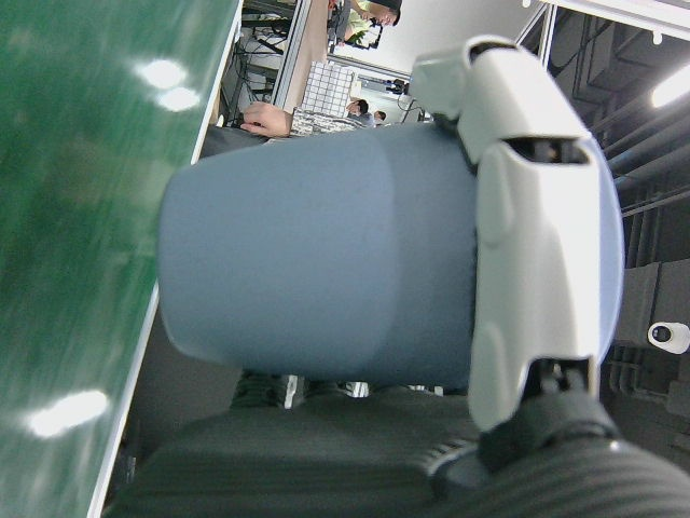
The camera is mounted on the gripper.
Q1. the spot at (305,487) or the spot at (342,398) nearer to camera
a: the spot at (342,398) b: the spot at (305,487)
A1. b

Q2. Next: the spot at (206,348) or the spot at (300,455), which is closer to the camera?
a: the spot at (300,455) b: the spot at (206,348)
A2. a

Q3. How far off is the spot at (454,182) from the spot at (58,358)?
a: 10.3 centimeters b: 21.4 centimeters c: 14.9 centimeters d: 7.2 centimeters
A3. c

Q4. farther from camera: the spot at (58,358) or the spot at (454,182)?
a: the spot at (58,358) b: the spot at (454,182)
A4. a

